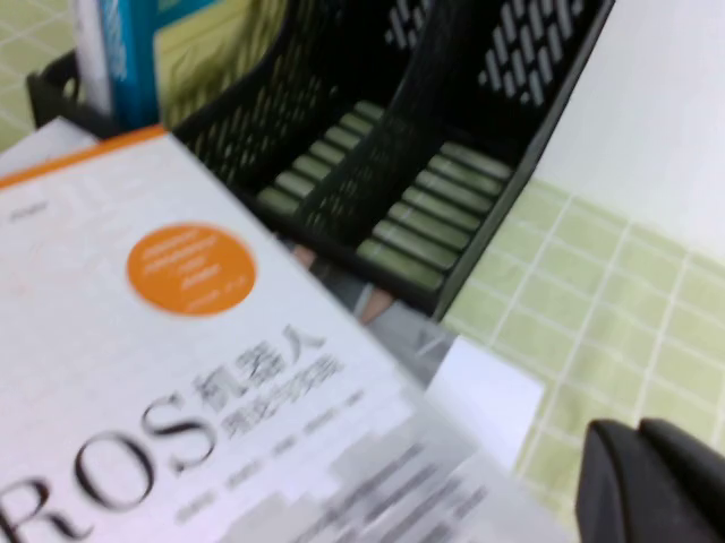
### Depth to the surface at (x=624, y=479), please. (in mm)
Close to 91 millimeters.

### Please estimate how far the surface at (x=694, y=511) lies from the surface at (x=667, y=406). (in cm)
That's roughly 36.9 centimeters.

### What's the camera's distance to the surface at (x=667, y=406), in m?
That's 0.418 meters.

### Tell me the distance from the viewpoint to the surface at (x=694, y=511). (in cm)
The surface at (x=694, y=511) sits about 8.3 centimeters away.

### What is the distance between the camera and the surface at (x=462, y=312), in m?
I'd estimate 0.437 meters.

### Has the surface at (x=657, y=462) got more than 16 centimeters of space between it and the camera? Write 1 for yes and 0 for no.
0

